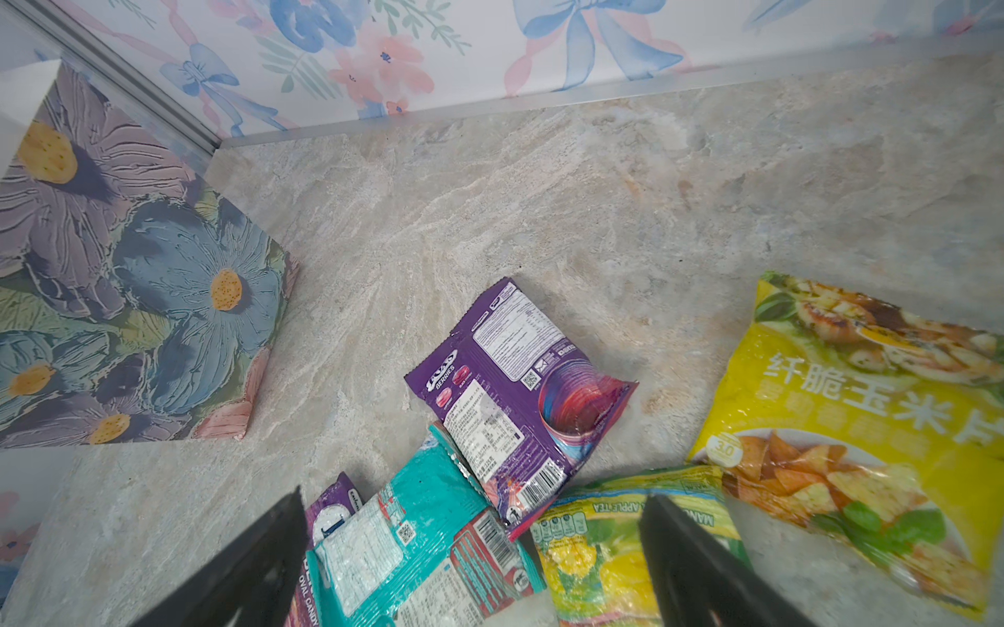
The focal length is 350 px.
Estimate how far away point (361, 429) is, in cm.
34.8
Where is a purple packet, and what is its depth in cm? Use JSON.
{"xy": [524, 403], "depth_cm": 26.3}
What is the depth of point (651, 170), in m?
0.326
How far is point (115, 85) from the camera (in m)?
0.548
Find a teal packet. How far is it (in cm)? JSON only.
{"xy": [420, 562], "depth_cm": 25.2}
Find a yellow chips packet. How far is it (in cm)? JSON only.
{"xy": [852, 434], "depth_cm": 18.9}
